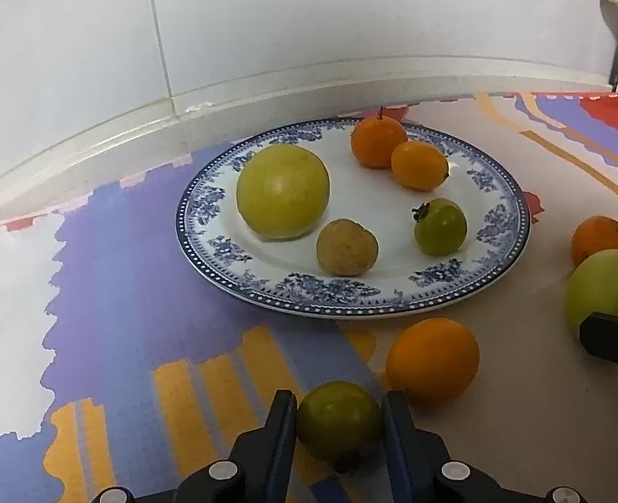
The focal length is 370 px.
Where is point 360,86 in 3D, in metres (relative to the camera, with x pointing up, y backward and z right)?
(0.155, -0.321, 0.045)

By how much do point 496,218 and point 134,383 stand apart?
209 millimetres

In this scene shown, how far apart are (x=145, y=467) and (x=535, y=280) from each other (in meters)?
0.204

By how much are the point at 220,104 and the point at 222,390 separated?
0.239 meters

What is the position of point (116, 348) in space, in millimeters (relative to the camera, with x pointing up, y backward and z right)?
(-44, -160, -96)

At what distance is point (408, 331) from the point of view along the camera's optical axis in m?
0.125

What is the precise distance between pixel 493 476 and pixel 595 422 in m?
0.055

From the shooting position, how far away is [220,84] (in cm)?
28.4

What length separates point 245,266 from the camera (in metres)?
0.179

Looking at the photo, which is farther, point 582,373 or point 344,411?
point 582,373

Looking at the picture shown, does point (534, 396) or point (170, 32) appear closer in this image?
point (534, 396)

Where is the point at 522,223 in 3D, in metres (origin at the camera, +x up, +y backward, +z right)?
(0.020, -0.187, 0.121)

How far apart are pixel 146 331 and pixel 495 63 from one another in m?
0.457

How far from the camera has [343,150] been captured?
0.283 metres

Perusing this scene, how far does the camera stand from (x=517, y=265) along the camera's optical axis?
0.588ft

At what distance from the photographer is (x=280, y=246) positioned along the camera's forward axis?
0.648ft

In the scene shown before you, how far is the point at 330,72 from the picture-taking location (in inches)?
12.40

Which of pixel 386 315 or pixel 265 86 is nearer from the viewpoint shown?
pixel 386 315

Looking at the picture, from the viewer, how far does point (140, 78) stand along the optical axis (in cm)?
25.0

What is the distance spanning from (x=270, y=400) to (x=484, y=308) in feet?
0.347

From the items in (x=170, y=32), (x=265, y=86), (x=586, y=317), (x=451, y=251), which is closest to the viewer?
(x=586, y=317)

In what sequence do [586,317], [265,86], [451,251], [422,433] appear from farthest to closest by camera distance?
[265,86] → [451,251] → [586,317] → [422,433]

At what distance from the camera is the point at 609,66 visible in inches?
17.81
